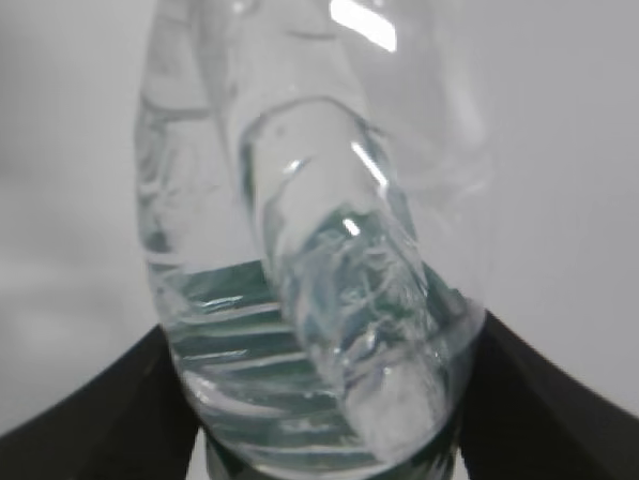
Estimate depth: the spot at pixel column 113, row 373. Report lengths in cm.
8.8 centimetres

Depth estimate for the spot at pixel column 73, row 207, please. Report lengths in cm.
21.1 centimetres

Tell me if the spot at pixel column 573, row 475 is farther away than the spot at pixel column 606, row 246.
nope

